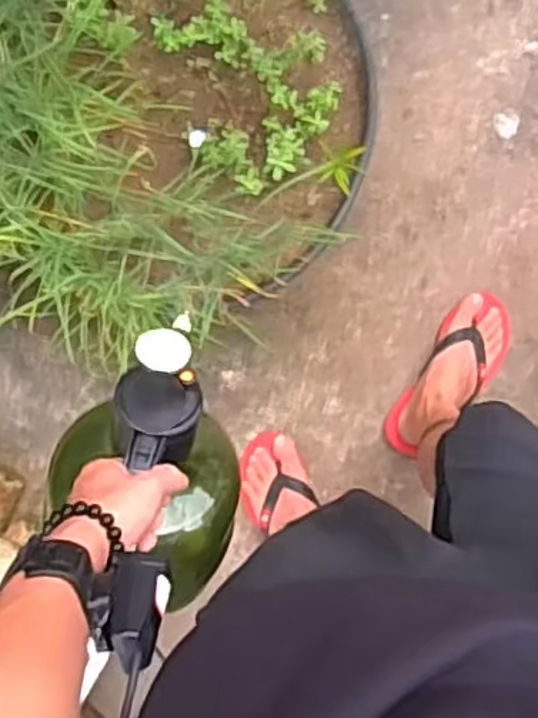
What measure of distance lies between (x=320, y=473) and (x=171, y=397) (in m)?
0.68

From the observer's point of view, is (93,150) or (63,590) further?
(93,150)

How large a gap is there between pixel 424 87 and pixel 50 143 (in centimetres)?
56.6

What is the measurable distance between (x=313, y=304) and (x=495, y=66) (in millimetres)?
465

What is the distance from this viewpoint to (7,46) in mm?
1082

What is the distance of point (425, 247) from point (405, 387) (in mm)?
217

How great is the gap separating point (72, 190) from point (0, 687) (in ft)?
2.61

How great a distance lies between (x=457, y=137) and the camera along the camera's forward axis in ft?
4.24

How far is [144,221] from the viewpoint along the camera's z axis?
43.87 inches

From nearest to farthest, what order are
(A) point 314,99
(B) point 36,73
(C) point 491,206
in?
(B) point 36,73, (A) point 314,99, (C) point 491,206

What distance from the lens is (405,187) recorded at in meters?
1.30

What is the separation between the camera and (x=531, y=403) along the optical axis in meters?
1.32

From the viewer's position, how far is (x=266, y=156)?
1.17 metres

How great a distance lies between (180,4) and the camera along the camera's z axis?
1160mm

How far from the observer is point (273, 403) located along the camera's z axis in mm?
1339

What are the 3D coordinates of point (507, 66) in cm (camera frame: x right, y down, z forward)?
(36.9, -45.2, 128.4)

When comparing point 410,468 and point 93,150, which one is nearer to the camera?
point 93,150

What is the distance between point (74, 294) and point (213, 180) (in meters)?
0.23

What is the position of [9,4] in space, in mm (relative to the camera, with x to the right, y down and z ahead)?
(-325, -444, 1065)

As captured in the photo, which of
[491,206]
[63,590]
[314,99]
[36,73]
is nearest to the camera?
[63,590]

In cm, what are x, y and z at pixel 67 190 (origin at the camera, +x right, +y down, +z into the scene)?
(-25.9, -21.8, 111.2)

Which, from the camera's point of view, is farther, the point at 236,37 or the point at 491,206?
the point at 491,206

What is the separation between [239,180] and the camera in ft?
3.72
